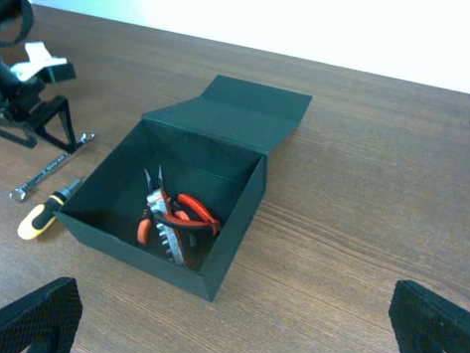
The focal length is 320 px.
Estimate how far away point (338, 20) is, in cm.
61.6
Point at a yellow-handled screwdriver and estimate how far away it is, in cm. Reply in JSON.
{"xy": [40, 219], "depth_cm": 43.8}
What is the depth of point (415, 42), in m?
0.584
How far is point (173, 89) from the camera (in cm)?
65.3
